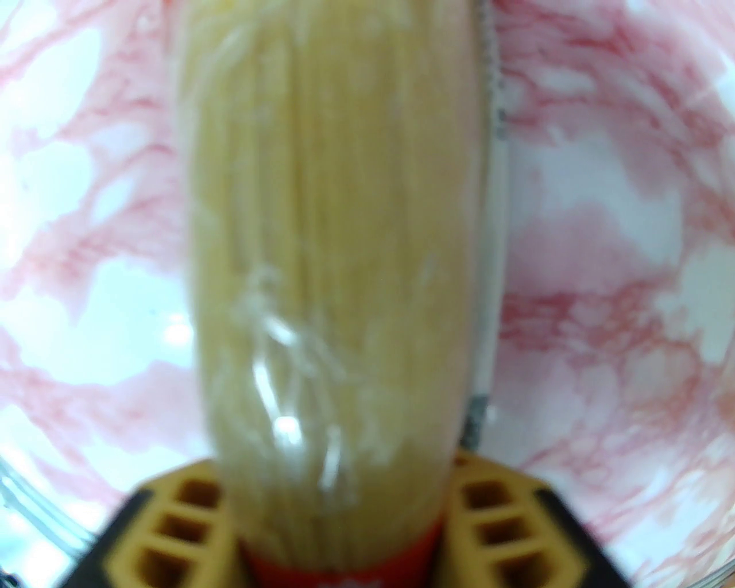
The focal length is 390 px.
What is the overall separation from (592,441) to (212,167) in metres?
0.122

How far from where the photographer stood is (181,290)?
98mm

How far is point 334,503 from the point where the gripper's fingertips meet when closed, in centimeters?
4.3

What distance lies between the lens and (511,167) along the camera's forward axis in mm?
82

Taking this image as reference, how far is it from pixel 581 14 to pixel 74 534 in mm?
332

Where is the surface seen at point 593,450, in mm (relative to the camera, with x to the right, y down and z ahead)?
(78, 54, 90)

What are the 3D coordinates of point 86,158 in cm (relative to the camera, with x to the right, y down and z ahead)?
(-8.3, -3.9, 9.7)

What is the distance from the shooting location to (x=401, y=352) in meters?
0.049

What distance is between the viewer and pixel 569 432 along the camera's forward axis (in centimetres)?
9.0

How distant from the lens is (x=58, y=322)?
0.108 metres

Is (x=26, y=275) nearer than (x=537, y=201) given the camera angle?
No

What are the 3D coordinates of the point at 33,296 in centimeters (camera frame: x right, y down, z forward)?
(-12.1, 0.7, 10.9)

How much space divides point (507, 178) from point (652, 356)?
0.235ft

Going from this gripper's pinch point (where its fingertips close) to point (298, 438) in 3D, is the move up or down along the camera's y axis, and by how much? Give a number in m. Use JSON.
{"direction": "up", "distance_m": 0.027}

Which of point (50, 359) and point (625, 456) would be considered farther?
point (50, 359)

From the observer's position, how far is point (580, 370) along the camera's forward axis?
8.7 centimetres

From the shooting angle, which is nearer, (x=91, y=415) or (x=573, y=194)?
(x=573, y=194)

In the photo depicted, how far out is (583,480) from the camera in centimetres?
9.2

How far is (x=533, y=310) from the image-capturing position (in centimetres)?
8.7

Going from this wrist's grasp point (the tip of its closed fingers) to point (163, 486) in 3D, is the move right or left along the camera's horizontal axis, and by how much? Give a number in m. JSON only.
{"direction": "left", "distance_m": 0.039}

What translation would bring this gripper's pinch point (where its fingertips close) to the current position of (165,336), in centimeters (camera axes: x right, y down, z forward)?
(-5.4, -3.2, 1.1)

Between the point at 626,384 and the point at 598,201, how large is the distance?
5.5 centimetres

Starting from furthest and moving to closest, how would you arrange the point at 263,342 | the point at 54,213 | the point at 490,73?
1. the point at 54,213
2. the point at 490,73
3. the point at 263,342

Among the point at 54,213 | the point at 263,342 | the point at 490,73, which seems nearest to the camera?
the point at 263,342

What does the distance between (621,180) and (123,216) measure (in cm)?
14.0

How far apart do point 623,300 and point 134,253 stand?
0.138 m

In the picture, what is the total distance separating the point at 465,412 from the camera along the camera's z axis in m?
0.093
